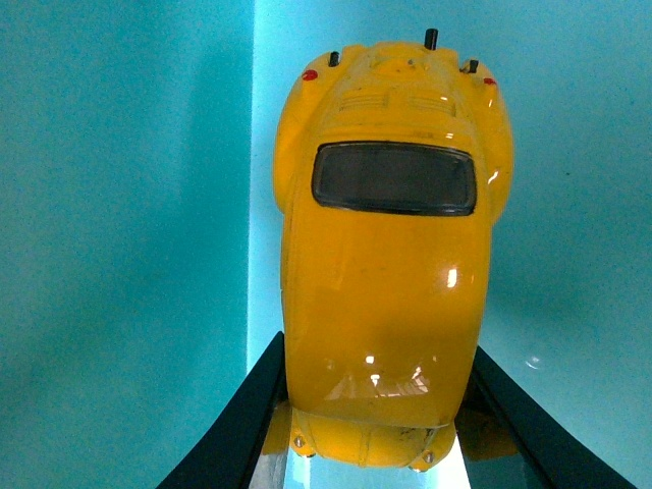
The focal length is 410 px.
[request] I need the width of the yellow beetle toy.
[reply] 4cm
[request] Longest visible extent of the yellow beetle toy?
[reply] 9cm
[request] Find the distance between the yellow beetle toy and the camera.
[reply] 7cm
